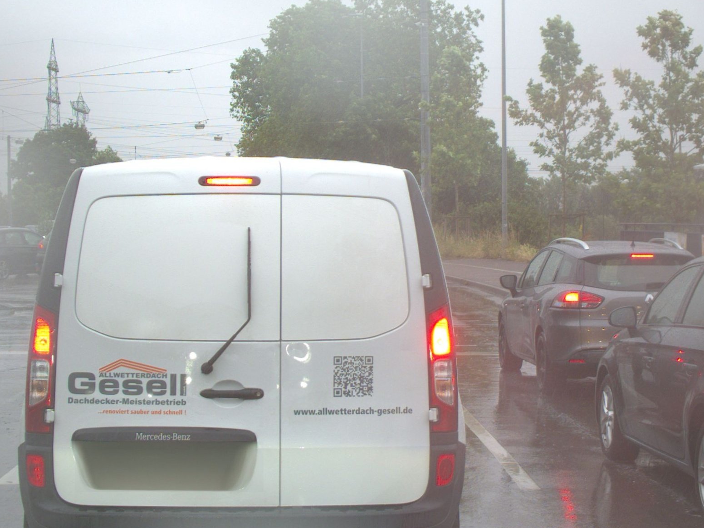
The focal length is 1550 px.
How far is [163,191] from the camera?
229 inches

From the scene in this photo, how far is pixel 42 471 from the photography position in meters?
5.76

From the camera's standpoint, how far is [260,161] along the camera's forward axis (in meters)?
5.82

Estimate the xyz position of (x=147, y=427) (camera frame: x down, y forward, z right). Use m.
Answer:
(0.60, 5.75, -0.76)

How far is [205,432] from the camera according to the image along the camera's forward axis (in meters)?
5.75

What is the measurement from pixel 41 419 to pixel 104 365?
0.32 meters

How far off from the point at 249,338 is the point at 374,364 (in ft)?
1.57

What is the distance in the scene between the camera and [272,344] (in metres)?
5.74

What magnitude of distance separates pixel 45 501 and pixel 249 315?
102 cm

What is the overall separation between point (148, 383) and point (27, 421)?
0.52 m

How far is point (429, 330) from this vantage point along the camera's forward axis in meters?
5.84

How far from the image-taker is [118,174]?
5.88m

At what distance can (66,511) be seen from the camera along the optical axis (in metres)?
5.75

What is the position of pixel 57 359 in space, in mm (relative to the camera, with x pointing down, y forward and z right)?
(352, 5768, -1093)

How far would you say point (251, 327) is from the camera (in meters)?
5.76

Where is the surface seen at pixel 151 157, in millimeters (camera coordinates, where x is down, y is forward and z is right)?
(-396, 5818, -752)

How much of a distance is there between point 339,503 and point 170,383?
769 millimetres

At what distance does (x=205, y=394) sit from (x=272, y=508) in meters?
0.48
